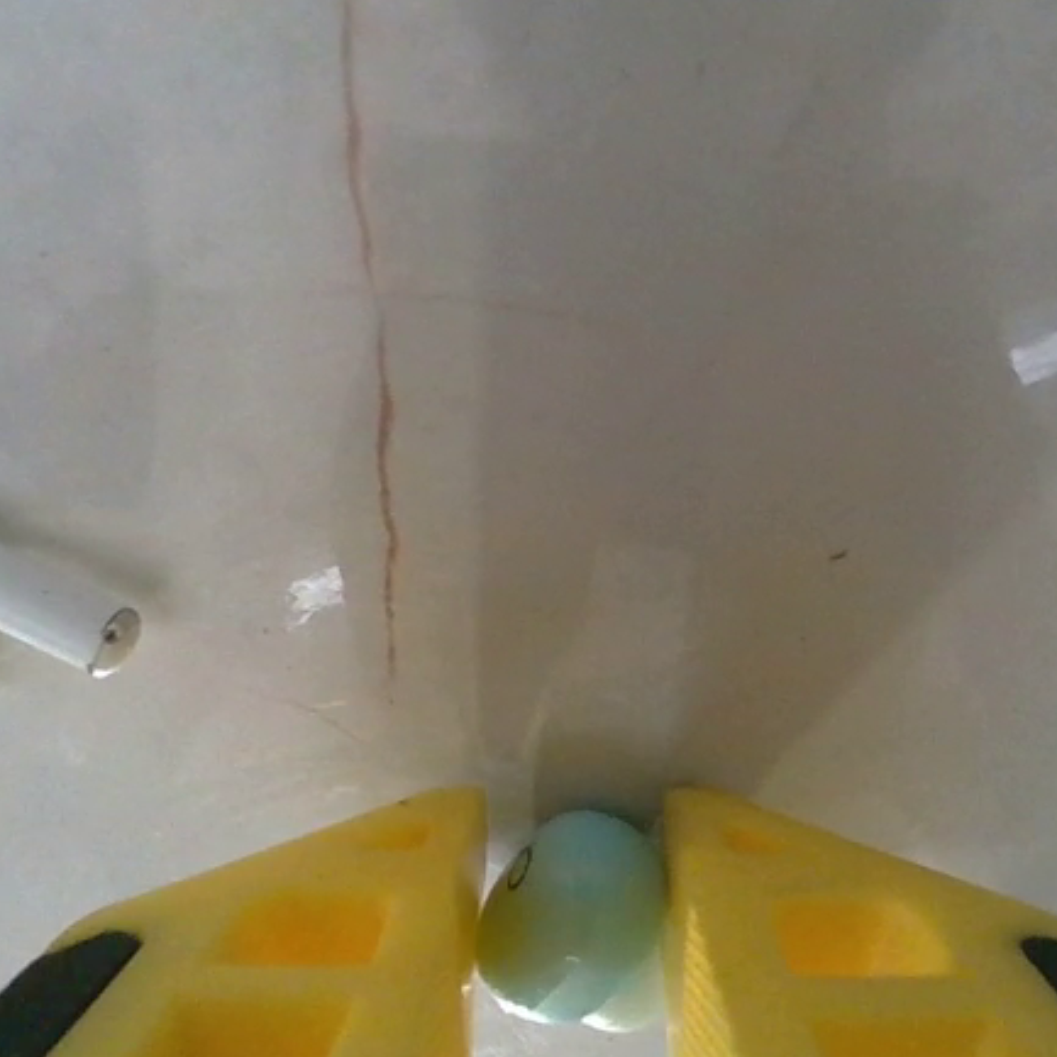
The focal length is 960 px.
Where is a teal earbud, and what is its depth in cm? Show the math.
Location: (567, 911)
Edge pixels: (568, 1023), (575, 810)
Size in pixels = sqrt((575 - 568)^2 + (1023 - 810)^2) = 213 px
Physical size: about 1.8 cm
Depth = focal length * physical size / size in pixels = 960 * 1.8 / 213 = 8.1 cm
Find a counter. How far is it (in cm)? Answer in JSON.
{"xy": [811, 272], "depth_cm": 6.2}
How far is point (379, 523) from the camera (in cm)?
7.6
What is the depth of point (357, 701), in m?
0.087
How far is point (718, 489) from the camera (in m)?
0.071
